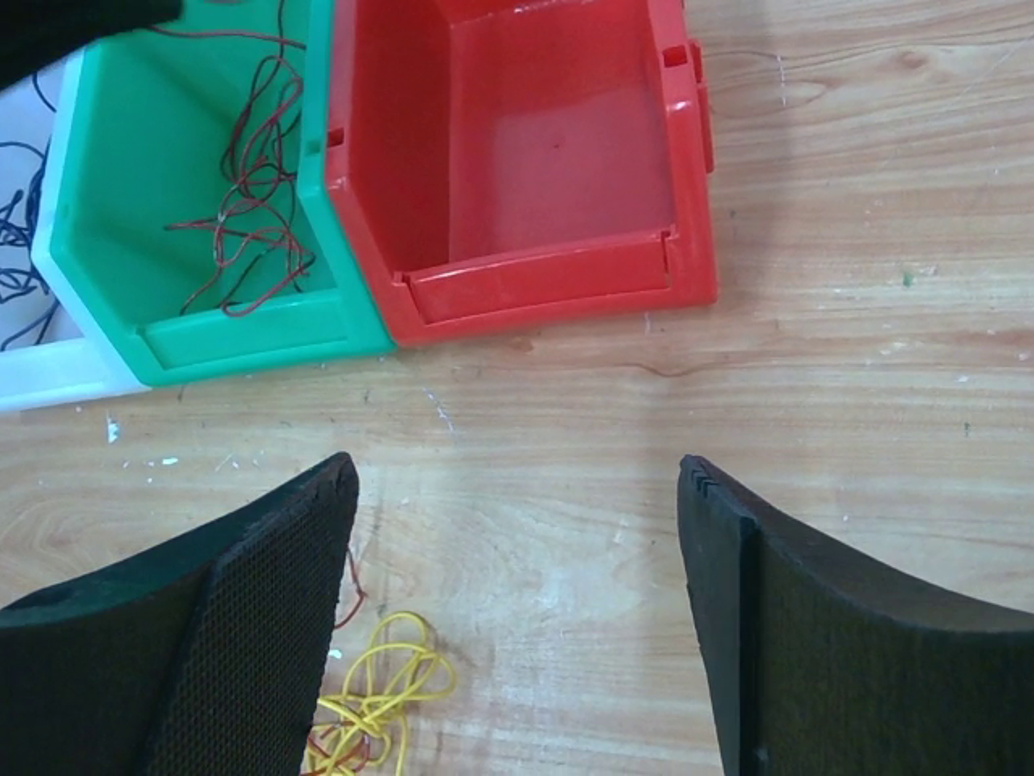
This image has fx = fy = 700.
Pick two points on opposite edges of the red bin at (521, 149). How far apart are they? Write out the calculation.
Physical size: about 12.3 cm
Edges: (327, 174), (711, 161)
Size in the image = sqrt((711 - 327)^2 + (174 - 161)^2) = 384 px
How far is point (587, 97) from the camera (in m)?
0.30
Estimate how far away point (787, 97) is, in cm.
27.1
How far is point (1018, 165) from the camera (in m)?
0.24
